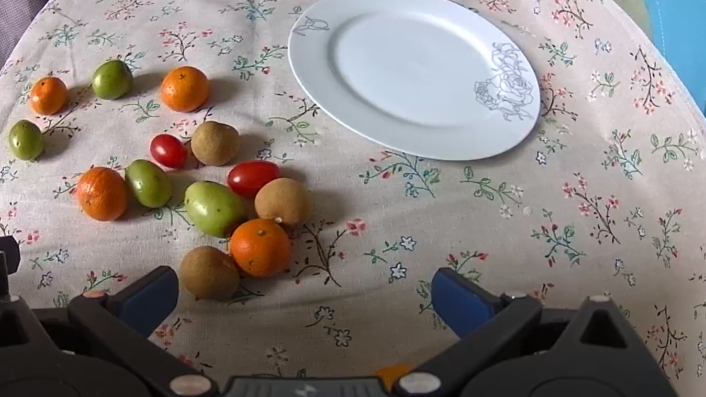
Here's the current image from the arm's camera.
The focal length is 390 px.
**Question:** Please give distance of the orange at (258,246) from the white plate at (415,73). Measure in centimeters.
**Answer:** 18.7 cm.

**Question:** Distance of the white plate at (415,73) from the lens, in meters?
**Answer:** 0.286 m.

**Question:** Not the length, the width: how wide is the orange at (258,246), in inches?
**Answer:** 1.1 in.

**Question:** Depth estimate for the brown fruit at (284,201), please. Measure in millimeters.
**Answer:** 200 mm.

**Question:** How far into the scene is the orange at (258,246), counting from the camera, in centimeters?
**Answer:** 18.3 cm.

